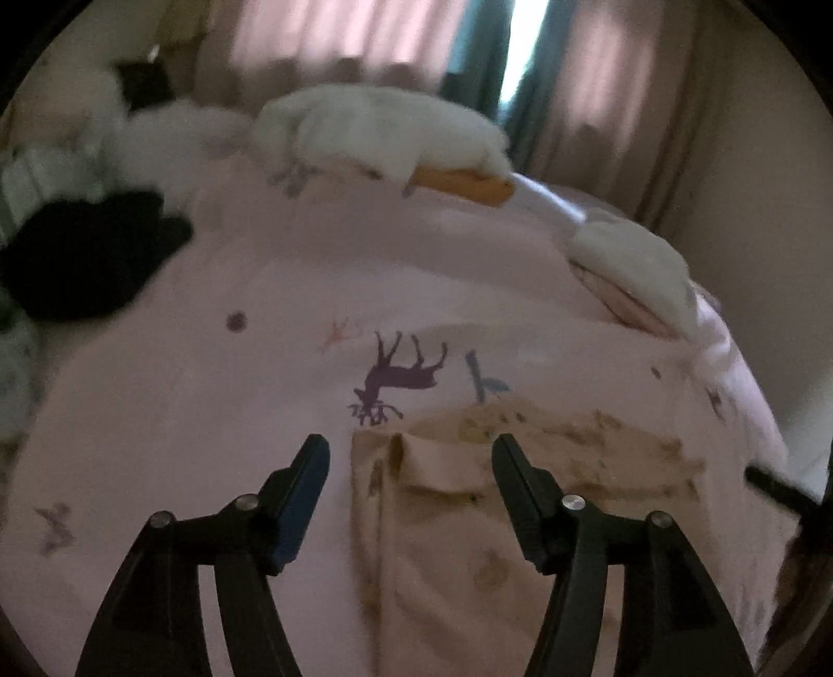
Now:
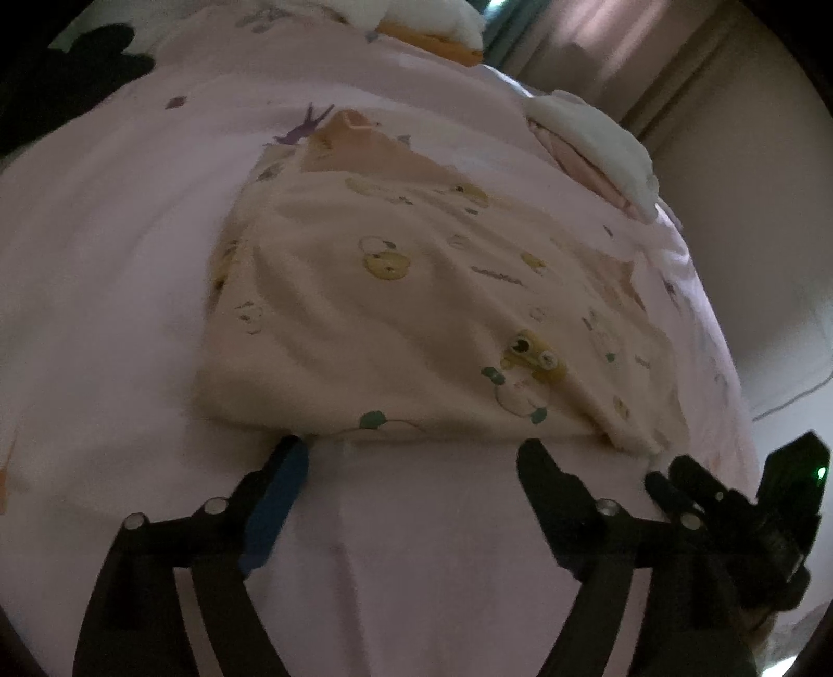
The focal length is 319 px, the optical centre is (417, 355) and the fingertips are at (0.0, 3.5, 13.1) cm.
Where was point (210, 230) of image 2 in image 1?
[339, 541]
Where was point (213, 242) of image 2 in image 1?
[349, 556]
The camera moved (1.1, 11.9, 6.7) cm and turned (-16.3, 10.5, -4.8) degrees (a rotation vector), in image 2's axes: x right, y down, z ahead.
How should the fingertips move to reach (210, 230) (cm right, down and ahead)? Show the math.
Match in image 1: (339, 541)
Lens distortion: too large to triangulate
Estimated depth ~ 11.8 cm
Right of the camera ~ -9.8 cm
Down from the camera ~ -5.9 cm
Offset = (right, down, depth) - fingertips = (-9.8, -5.9, 11.8) - (0.0, 3.5, 13.1) = (-9.8, -9.4, -1.3) cm
Between the fingers? no
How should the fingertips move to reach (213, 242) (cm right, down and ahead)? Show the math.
Match in image 1: (349, 556)
Lens distortion: too large to triangulate
Estimated depth ~ 11.5 cm
Right of the camera ~ -9.2 cm
Down from the camera ~ -5.1 cm
Offset = (right, down, depth) - fingertips = (-9.2, -5.1, 11.5) - (0.0, 3.5, 13.1) = (-9.2, -8.6, -1.6) cm
Between the fingers? no
